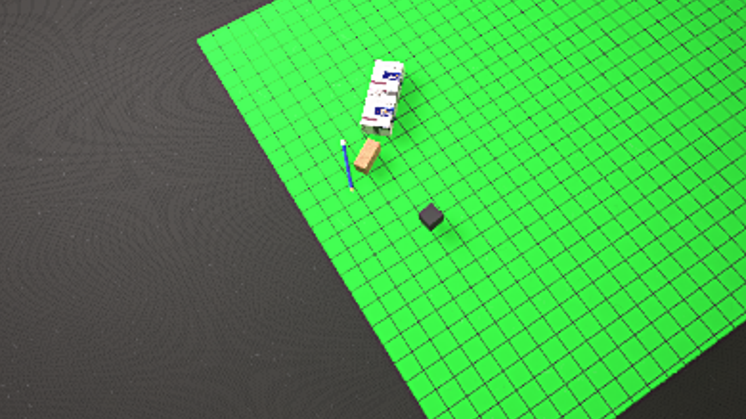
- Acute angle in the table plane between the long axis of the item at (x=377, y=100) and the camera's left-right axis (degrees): 78
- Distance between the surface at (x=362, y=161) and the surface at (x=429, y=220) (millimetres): 187
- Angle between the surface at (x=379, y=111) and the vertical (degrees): 90
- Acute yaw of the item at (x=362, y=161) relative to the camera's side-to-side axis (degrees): 63
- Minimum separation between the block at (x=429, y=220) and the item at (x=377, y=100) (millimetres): 185
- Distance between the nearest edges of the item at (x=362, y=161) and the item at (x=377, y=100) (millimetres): 26
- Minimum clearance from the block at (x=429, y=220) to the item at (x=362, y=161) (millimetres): 144
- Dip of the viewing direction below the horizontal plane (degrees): 66
